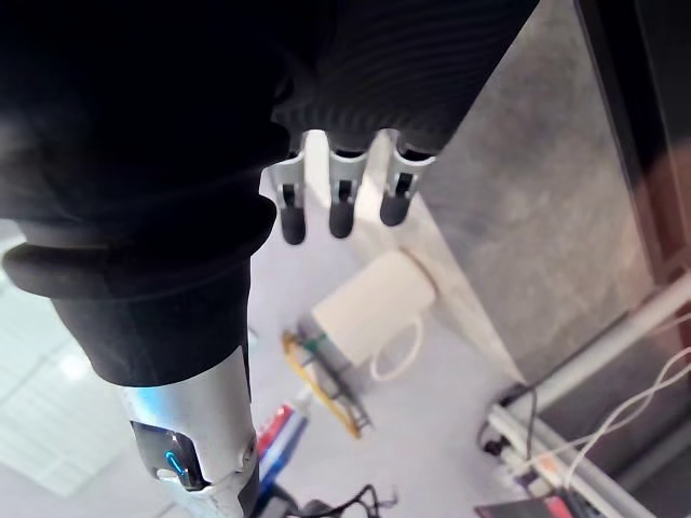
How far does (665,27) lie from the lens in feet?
0.78

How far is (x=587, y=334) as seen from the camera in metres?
0.32

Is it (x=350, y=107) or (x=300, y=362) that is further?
(x=300, y=362)

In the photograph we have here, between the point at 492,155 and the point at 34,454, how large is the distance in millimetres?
1032

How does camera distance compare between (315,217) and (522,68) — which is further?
(315,217)

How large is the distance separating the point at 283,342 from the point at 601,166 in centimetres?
66.8

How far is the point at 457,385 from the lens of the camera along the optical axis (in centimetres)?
92.6

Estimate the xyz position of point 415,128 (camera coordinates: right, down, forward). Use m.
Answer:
(0.020, -0.037, 0.085)

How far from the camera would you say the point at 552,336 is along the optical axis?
1.006 ft

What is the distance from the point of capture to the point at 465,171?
0.24 metres

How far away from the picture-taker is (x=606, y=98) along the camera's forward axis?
244 mm

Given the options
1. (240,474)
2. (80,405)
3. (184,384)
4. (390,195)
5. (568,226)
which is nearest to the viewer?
(184,384)

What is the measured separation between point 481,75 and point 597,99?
252mm

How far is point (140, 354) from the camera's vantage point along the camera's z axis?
5.9 centimetres

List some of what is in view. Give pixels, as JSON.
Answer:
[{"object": "mug", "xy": [371, 307]}]

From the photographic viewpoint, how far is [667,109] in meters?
0.26

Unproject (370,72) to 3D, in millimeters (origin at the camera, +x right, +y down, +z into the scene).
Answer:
(6, -38, 63)

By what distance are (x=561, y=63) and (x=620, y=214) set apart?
13.9cm
